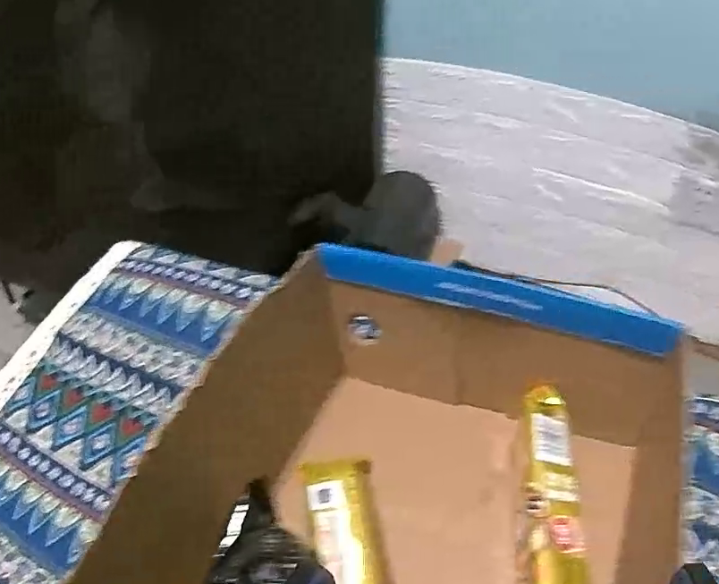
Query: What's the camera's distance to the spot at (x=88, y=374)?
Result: The range from the camera to the spot at (x=88, y=374) is 43.1 centimetres.
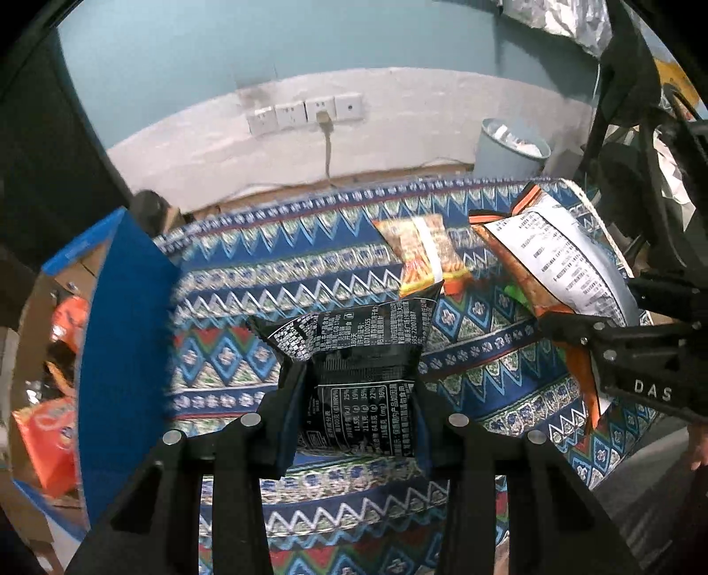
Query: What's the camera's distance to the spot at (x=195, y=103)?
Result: The range from the camera to the spot at (x=195, y=103) is 51.5 centimetres.
